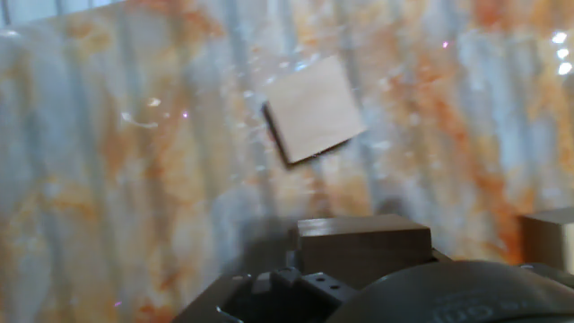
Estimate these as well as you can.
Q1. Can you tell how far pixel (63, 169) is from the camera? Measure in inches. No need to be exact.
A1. around 13in

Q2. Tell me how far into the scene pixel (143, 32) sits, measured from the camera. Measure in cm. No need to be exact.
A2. around 34cm

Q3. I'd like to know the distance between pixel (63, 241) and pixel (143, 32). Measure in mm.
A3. around 186mm

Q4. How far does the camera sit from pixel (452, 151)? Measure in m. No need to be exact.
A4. around 0.35m

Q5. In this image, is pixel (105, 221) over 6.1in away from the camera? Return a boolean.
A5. true

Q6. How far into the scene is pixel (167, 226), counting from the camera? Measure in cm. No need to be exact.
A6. around 34cm

